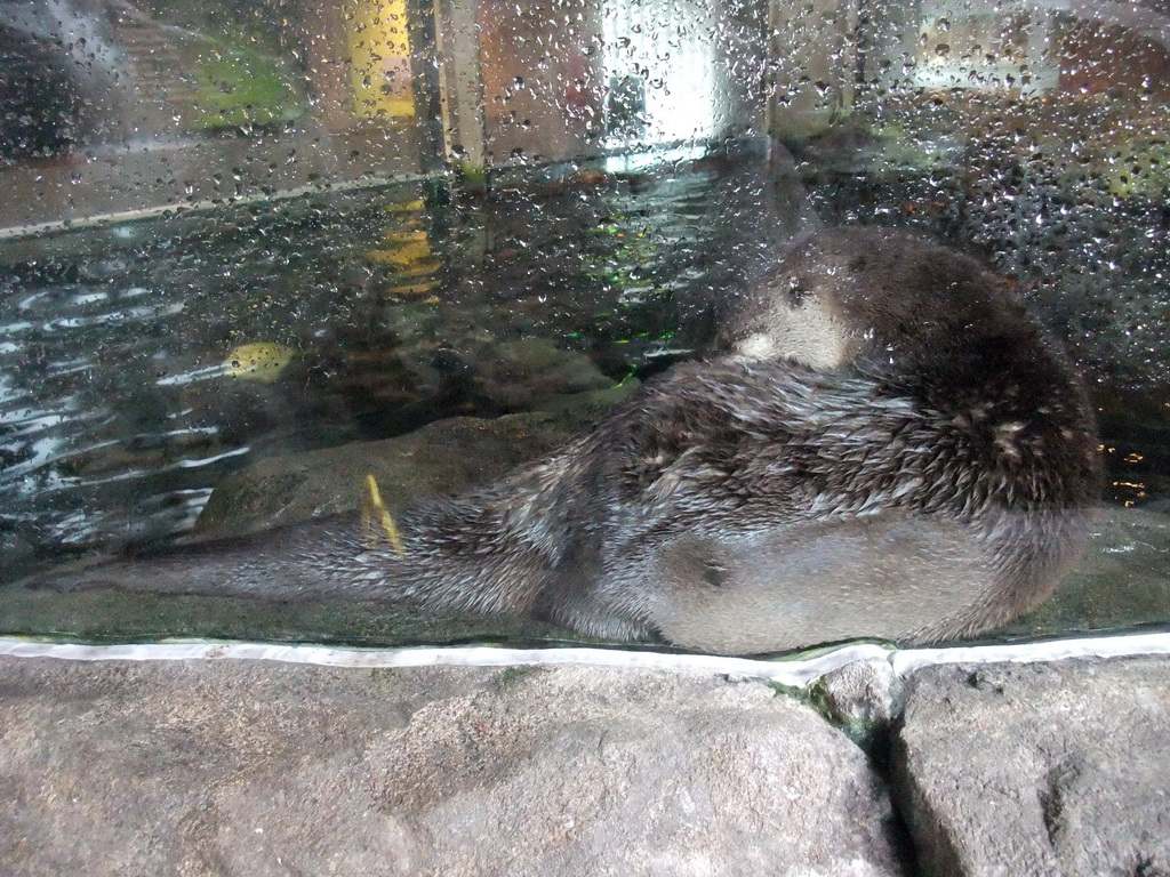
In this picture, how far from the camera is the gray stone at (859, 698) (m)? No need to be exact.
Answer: Looks like 0.68 metres.
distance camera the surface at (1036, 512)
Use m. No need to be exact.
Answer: That's 0.79 metres.
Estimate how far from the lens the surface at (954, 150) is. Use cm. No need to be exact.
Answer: Around 94 centimetres.
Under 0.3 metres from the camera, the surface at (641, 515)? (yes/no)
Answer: No
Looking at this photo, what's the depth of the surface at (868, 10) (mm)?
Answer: That's 901 millimetres.
